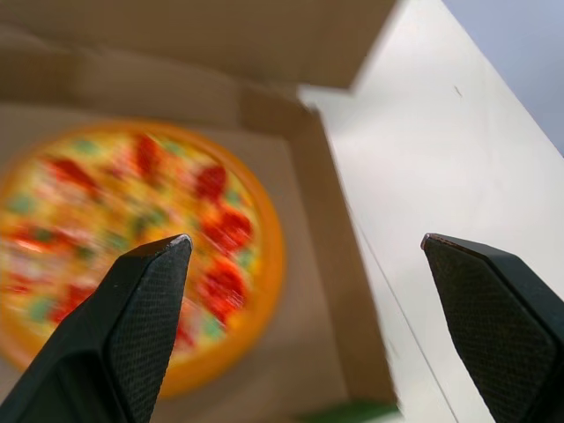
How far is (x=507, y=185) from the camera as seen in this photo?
39.3 cm

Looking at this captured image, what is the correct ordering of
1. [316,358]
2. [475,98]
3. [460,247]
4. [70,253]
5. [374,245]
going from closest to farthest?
[460,247] → [70,253] → [316,358] → [374,245] → [475,98]

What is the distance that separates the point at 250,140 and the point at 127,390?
239 mm

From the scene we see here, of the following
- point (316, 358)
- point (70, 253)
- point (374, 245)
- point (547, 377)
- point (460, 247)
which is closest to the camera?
point (547, 377)

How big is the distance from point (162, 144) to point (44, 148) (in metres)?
0.07

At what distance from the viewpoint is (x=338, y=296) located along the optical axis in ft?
0.76

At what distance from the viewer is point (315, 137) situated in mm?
276

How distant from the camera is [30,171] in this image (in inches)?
7.42

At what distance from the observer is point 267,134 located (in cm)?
29.1

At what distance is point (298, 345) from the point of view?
220 mm

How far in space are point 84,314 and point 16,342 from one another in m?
0.13

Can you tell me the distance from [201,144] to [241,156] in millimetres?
44

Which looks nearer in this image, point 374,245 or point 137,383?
point 137,383

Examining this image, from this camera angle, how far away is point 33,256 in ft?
0.56

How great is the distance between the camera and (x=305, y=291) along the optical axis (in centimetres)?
23.9

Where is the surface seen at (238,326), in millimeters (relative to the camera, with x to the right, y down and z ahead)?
(-25, 67, 198)

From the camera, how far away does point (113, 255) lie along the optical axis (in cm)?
18.4

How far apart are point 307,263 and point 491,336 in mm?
180

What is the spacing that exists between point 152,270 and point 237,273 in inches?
5.41

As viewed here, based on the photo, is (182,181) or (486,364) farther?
(182,181)

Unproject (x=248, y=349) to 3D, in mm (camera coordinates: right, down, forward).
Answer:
(-21, 84, 207)

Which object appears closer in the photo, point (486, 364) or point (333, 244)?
point (486, 364)

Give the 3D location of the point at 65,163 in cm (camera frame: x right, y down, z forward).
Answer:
(-12.6, -2.7, 19.8)
